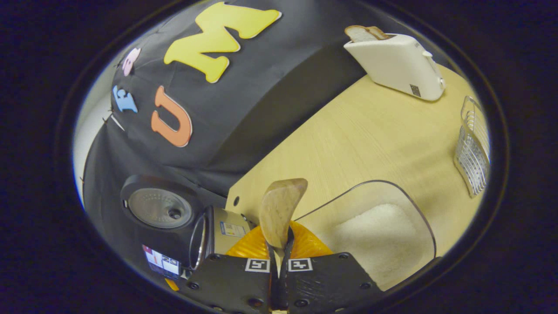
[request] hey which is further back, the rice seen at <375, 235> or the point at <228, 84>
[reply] the point at <228, 84>
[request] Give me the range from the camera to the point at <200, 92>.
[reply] approx. 38.4 centimeters
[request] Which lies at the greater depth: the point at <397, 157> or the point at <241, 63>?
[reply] the point at <241, 63>
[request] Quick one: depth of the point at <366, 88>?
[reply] approx. 32.0 centimeters
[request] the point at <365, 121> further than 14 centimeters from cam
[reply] yes
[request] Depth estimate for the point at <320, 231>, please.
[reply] approx. 22.6 centimeters
